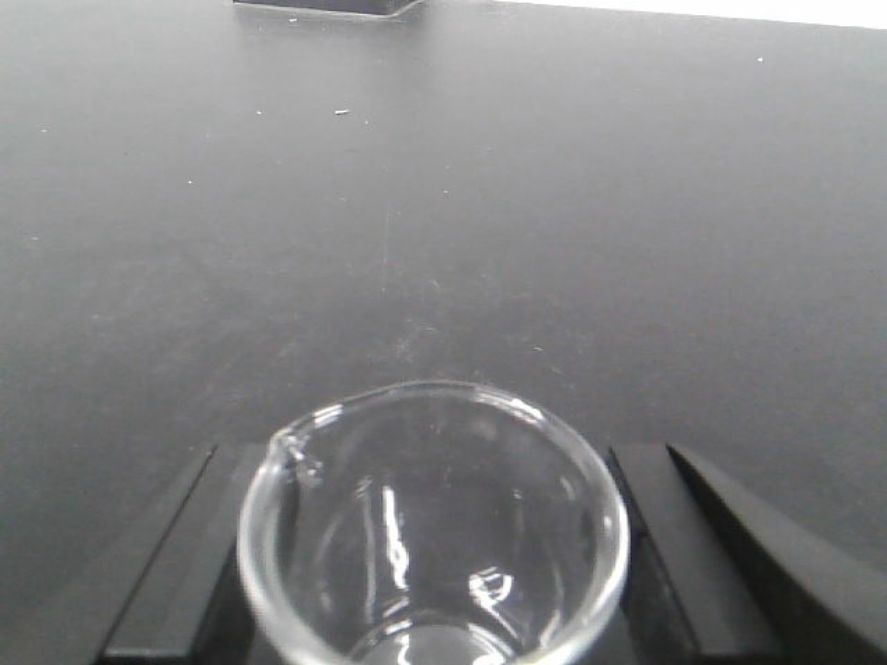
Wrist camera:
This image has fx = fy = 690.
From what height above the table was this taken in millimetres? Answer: 147 millimetres
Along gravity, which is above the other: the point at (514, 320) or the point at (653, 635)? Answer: the point at (653, 635)
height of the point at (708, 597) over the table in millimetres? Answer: 75 millimetres
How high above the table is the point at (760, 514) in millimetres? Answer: 77 millimetres
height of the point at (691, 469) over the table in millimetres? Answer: 72 millimetres
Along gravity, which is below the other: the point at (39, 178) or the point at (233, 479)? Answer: the point at (39, 178)
